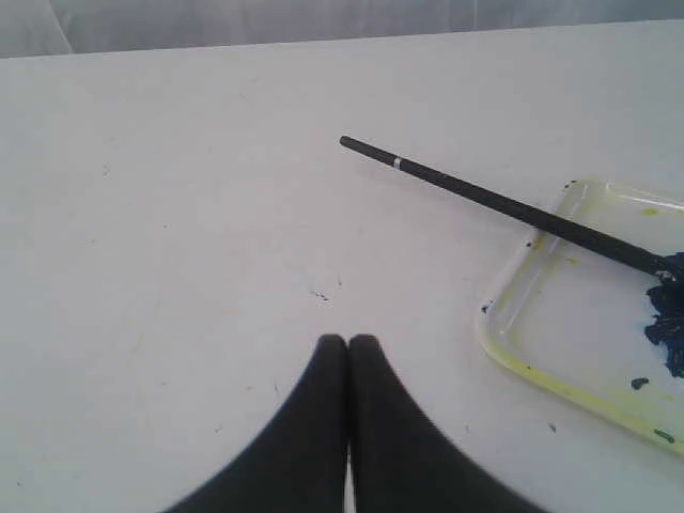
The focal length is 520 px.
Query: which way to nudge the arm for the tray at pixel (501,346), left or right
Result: right
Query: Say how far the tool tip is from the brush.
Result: 0.262 m
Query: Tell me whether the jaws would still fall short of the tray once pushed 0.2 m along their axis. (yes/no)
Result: no
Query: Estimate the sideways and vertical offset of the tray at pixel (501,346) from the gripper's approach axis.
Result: right: 0.086 m / down: 0.087 m
